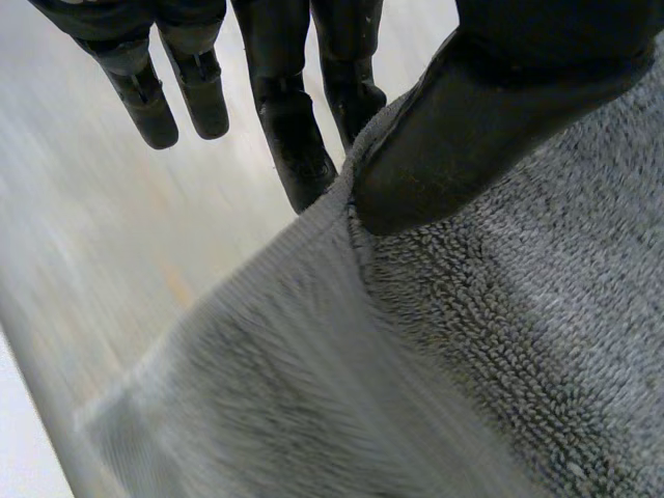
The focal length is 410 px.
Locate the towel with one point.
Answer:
(499,352)

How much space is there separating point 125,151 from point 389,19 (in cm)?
48.4

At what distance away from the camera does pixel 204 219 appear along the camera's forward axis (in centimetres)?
60.0

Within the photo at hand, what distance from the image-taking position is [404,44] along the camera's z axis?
681 millimetres

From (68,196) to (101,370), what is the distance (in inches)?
10.12

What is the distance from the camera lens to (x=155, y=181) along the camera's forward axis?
23.86 inches

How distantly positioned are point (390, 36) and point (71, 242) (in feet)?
1.951

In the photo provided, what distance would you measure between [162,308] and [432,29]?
625 millimetres

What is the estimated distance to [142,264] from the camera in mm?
574

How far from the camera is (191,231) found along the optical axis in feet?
1.946

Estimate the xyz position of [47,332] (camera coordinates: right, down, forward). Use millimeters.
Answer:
(-385, 108, 543)

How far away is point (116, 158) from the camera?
607mm

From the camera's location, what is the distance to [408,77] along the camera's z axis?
66.8 centimetres

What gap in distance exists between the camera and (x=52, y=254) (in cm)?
56.8

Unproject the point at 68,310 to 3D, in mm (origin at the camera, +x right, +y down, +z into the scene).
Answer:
(-360, 80, 551)
